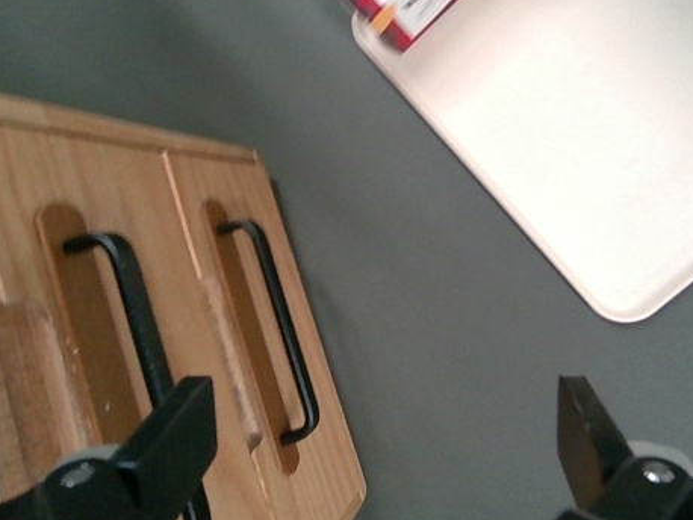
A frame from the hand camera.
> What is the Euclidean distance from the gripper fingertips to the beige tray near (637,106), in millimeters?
My estimate: 415 millimeters.
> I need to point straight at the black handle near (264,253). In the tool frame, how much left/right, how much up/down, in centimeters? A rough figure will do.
It's 11 centimeters left and 3 centimeters down.
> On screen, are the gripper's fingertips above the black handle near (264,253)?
No.
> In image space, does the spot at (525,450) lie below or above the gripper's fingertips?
In the picture, the spot at (525,450) is below the gripper's fingertips.
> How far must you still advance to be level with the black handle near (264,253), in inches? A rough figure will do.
Around 11 inches to go.
